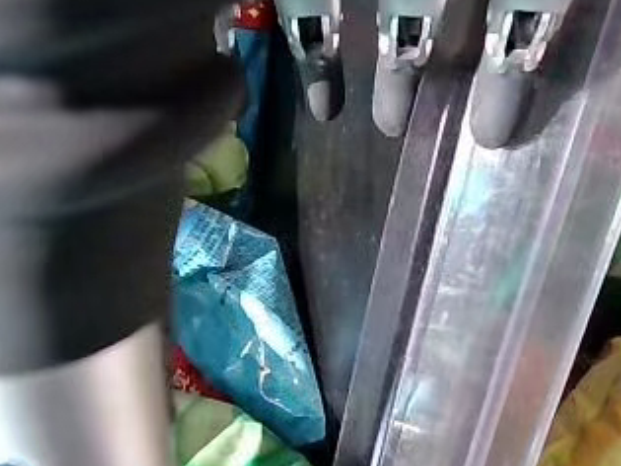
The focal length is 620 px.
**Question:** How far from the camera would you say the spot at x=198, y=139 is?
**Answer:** ~6.1 centimeters.

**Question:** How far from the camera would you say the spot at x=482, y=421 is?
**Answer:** ~17.8 centimeters.

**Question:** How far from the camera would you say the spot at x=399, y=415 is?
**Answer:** ~19.0 centimeters.

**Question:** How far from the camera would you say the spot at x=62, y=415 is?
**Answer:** ~6.5 centimeters.

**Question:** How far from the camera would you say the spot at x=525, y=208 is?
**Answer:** ~15.6 centimeters.

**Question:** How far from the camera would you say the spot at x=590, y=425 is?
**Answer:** ~41.3 centimeters.

